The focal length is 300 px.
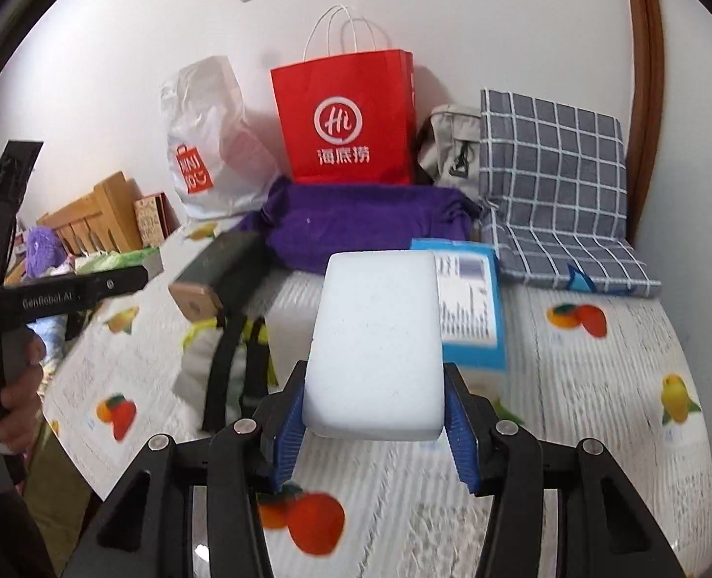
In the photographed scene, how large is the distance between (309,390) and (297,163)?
1.705ft

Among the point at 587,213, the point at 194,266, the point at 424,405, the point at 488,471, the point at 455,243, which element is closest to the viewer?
the point at 488,471

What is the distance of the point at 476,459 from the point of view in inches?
2.41

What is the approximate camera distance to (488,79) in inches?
16.96

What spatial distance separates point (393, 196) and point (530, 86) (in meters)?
0.364

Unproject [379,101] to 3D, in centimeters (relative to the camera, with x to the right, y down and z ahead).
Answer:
(3.2, -30.1, 41.5)

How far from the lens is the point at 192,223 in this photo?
23.04 inches

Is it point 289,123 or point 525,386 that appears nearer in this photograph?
point 525,386

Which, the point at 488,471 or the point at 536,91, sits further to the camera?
the point at 536,91

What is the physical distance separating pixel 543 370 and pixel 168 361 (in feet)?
1.341

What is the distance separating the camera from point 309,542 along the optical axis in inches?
6.24

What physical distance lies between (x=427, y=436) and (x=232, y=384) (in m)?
0.201

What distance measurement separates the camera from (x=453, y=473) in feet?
0.613

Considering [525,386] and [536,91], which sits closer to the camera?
[525,386]

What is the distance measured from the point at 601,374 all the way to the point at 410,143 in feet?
1.464

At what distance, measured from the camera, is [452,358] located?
204mm

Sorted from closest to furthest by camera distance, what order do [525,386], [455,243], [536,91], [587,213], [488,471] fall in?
[488,471] → [525,386] → [455,243] → [587,213] → [536,91]

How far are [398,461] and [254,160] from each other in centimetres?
53.5

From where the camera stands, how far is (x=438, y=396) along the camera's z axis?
92 mm

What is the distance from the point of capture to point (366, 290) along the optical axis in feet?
0.407

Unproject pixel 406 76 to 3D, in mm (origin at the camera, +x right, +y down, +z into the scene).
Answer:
(77, -355, 406)

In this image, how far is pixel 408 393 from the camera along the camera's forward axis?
0.310ft

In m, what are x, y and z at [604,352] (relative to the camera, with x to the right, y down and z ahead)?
(0.263, 0.067, 0.235)
